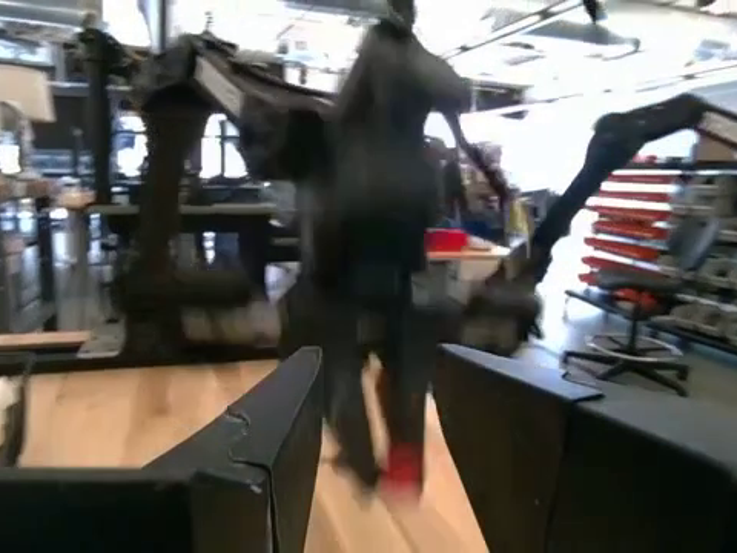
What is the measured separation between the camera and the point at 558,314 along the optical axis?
3.77 metres

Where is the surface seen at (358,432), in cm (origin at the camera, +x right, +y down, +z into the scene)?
(-0.5, 7.0, 22.3)

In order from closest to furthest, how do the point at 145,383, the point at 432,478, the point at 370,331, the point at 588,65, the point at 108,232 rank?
the point at 370,331, the point at 432,478, the point at 145,383, the point at 108,232, the point at 588,65

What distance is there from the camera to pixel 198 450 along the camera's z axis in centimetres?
6.0

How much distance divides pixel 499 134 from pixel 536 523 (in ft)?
18.17

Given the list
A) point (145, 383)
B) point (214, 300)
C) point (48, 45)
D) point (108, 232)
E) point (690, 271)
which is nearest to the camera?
point (145, 383)

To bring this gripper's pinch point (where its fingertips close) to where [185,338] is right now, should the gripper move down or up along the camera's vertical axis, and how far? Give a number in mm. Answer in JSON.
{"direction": "down", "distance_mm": 72}

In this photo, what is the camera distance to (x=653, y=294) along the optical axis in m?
3.02

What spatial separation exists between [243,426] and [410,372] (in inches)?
6.92

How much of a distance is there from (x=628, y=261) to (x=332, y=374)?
3775 mm

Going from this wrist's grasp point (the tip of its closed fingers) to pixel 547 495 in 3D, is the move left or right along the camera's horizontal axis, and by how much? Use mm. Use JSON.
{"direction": "right", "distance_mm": 19}

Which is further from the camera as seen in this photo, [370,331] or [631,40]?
[631,40]

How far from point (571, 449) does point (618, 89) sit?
5925 millimetres

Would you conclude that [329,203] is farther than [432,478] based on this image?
No

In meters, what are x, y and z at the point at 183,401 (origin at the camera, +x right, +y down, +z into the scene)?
(-0.225, 0.152, 0.590)

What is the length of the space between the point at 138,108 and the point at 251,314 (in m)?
0.34

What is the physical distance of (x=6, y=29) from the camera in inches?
171.83

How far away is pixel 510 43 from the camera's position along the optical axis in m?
4.95

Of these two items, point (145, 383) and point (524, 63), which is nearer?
point (145, 383)

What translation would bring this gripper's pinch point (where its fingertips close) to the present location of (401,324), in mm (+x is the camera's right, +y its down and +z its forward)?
(11, 3, 131)

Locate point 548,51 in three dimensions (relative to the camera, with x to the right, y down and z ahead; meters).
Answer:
(1.772, -2.219, 5.006)

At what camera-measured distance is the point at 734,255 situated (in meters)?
3.29

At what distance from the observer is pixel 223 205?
1.21 meters

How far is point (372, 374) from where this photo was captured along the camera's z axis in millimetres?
239

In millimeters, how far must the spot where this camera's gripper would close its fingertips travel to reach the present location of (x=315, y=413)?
27

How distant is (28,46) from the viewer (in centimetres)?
444.2

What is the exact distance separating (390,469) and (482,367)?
143 mm
